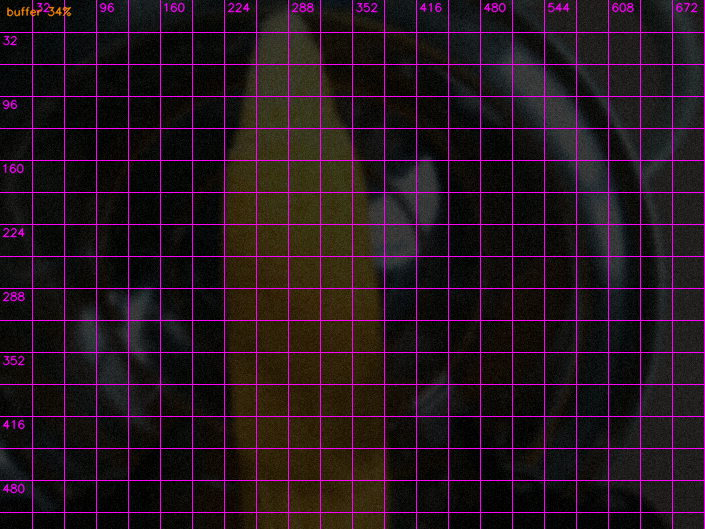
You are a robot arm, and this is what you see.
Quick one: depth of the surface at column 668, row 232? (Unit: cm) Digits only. 27.0
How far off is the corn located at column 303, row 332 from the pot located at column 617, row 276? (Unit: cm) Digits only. 9.8
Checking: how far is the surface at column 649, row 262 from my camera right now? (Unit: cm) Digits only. 12.4
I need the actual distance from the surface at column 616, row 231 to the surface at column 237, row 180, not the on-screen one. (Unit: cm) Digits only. 11.3
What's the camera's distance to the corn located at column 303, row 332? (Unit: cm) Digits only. 13.0
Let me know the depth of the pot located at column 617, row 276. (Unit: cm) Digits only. 13.0
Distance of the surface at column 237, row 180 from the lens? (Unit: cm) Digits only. 12.5
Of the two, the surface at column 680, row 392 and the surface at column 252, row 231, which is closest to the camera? surface at column 252, row 231
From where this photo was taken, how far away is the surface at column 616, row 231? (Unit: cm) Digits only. 12.6
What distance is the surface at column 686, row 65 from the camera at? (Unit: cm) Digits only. 11.9
